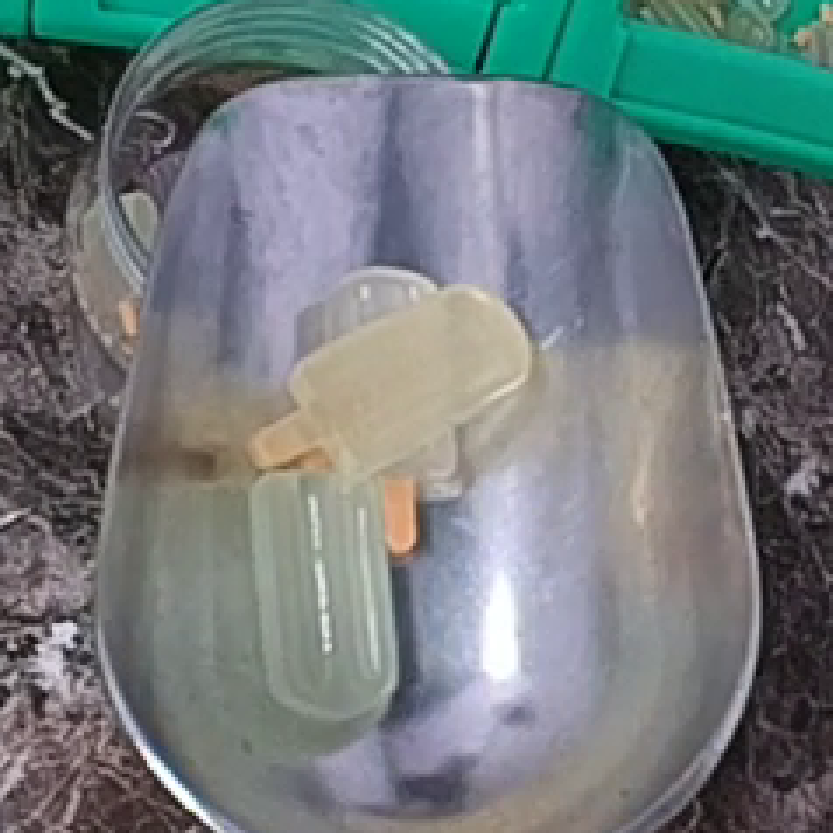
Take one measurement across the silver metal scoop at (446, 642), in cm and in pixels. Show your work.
Real size: about 5.8 cm
Edge pixels: (103, 642), (757, 642)
Size in pixels = 757 - 103 = 654 px
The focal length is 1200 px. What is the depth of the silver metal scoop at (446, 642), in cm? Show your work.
Depth = focal length * real size / size in pixels = 1200 * 5.8 / 654 = 10.6 cm
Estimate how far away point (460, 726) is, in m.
0.106
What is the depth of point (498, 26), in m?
0.261
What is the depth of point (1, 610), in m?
0.279
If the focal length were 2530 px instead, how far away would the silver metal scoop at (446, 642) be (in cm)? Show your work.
Depth = focal length * real size / size in pixels = 2530 * 5.8 / 654 = 22.4 cm
